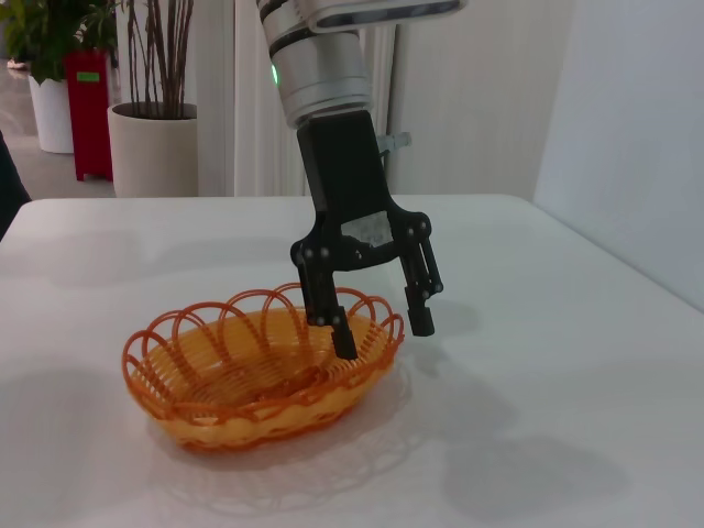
What's the depth to the spot at x=166, y=374, in m? Round it. Just the number.
=> 0.39
What's the distance from my viewpoint to the spot at x=114, y=495, in m? Round it. Just the number.
=> 0.33
Which has the lower depth value, the spot at x=81, y=174 or the spot at x=24, y=448?
=> spot at x=24, y=448
the depth at the spot at x=188, y=358, in m? Round it. Just the number.
=> 0.41
Tell me if the spot at x=133, y=109 is nearer to the camera than 5 m. True or false?
=> true
I need the actual distance from the spot at x=81, y=174 to the spot at x=188, y=358, not the on-screen one. Give it in m. Round it. Just the number.
=> 3.02
Give the depth of the spot at x=388, y=83 relative to the camera. Give it in m. Round it. Just the number.
=> 1.69
